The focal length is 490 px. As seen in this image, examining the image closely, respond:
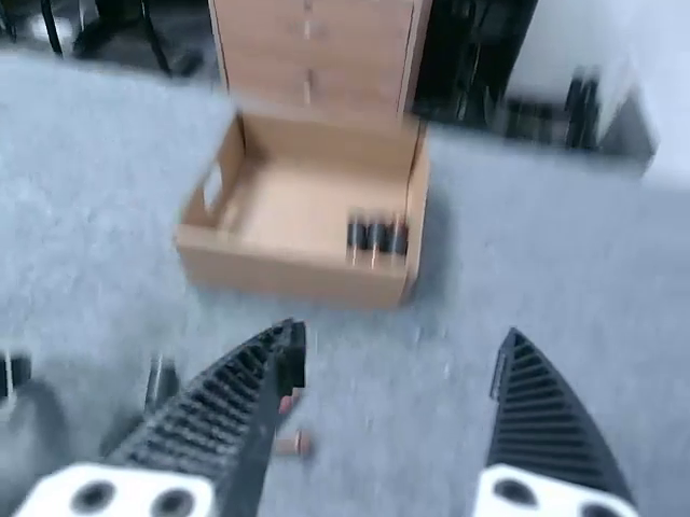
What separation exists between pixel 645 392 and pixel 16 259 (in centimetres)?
54.0

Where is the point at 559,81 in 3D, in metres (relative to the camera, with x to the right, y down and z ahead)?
(0.651, -0.505, 1.449)

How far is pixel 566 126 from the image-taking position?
141.6 cm

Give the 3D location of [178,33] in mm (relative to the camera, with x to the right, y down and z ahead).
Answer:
(-577, -792, 1778)

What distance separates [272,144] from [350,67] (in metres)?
0.676

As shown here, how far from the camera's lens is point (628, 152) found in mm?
1092

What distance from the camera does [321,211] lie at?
483mm

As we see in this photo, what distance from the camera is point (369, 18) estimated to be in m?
1.025

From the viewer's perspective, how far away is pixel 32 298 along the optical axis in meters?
0.423

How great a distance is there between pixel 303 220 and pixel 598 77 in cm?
124.4

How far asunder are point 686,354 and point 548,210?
169mm

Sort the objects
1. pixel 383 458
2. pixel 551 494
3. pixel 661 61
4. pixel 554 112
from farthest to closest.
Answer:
pixel 554 112, pixel 661 61, pixel 383 458, pixel 551 494

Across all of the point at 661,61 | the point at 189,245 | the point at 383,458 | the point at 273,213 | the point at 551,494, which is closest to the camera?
the point at 551,494

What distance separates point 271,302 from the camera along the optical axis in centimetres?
41.6

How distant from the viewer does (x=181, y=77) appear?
1.607 m

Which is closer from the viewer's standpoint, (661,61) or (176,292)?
(176,292)

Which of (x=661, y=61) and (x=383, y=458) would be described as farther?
(x=661, y=61)

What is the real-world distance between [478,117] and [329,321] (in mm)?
1237

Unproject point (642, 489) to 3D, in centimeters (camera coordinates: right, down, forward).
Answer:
(20.2, 15.8, 32.3)

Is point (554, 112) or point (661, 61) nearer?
point (661, 61)

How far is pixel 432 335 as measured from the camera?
0.395m

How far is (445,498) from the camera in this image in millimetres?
321

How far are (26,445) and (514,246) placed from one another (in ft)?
1.388
